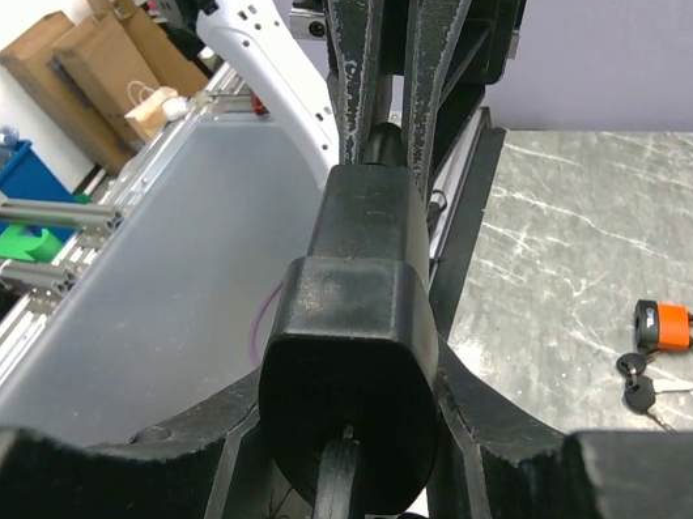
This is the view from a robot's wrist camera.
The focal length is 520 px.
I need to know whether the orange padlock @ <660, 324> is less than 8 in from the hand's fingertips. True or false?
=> false
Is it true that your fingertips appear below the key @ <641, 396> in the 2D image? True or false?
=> False.
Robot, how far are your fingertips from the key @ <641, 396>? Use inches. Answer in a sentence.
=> The gap from the gripper tips to the key @ <641, 396> is around 15.1 in.
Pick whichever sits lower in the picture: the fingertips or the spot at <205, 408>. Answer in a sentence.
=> The spot at <205, 408> is lower in the picture.
